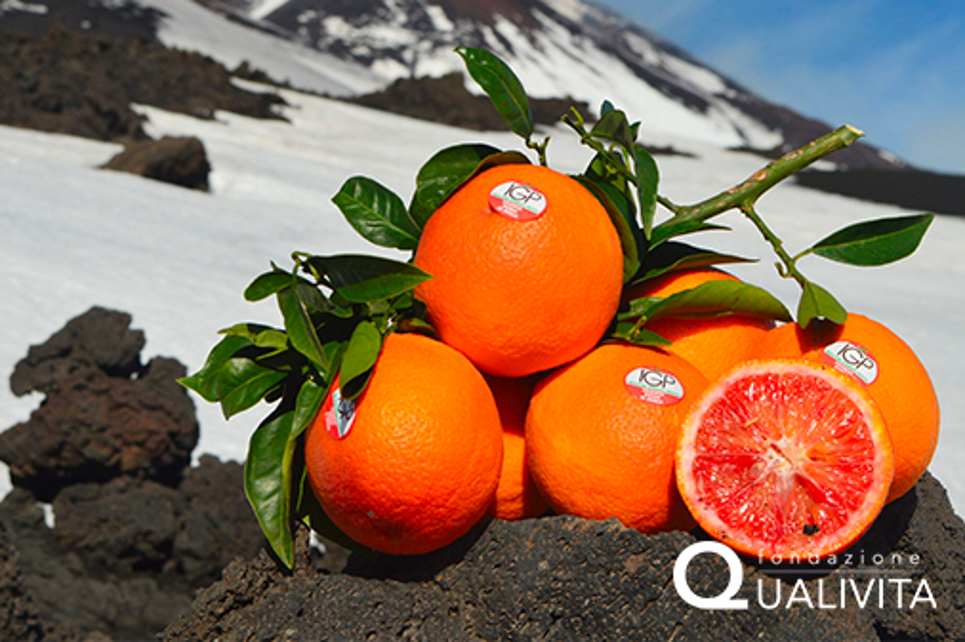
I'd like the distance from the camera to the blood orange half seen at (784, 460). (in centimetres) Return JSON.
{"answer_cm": 45.3}
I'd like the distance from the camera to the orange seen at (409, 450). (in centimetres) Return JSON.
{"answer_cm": 44.4}
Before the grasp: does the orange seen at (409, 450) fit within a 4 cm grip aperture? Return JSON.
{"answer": false}
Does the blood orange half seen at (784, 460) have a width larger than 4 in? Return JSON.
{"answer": false}
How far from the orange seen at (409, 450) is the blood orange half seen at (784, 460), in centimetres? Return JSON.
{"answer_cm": 13.4}
